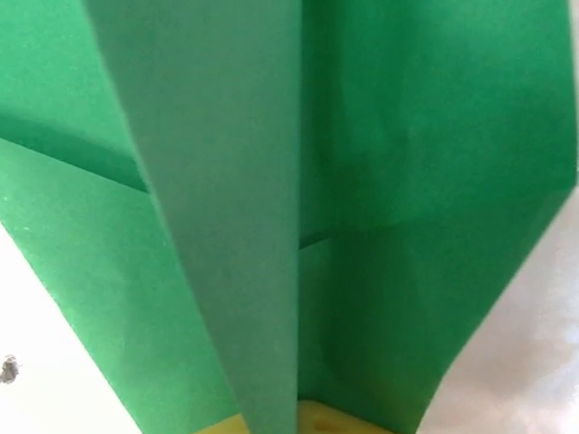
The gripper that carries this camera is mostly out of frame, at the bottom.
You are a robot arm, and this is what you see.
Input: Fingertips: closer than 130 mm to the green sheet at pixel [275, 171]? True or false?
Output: true
